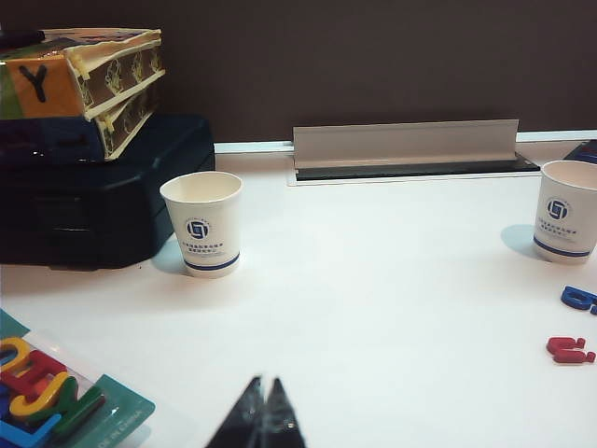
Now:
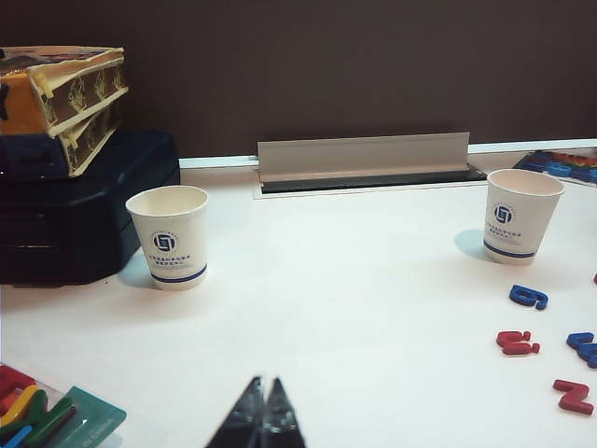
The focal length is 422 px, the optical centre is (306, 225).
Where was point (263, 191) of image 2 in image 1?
[298, 178]
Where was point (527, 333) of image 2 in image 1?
[581, 340]
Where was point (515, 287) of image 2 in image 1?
[568, 288]
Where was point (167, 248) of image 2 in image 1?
[200, 235]
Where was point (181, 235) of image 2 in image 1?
[214, 223]
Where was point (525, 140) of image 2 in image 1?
[579, 129]
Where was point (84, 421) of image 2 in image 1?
[113, 411]
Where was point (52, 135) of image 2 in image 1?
[88, 118]
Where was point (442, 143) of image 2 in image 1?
[489, 130]
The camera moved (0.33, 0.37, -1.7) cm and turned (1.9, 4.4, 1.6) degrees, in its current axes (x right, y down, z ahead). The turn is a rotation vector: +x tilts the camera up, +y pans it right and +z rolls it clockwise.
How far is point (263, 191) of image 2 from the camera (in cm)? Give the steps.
Same point in image 1: (298, 178)
Lens distortion: small
Corrected for the turn = (298, 178) rotated by (-1.9, -4.4, -1.6) degrees = (264, 193)
Shift in y = 193 - 191 = 2 px, too small to triangulate
Estimated depth ≈ 64.5 cm
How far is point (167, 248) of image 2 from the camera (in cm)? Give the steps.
Same point in image 1: (200, 235)
Lens distortion: small
Corrected for the turn = (200, 235) rotated by (-1.9, -4.4, -1.6) degrees = (165, 253)
Shift in y = 253 - 248 = 5 px, too small to triangulate
Estimated depth ≈ 38.7 cm
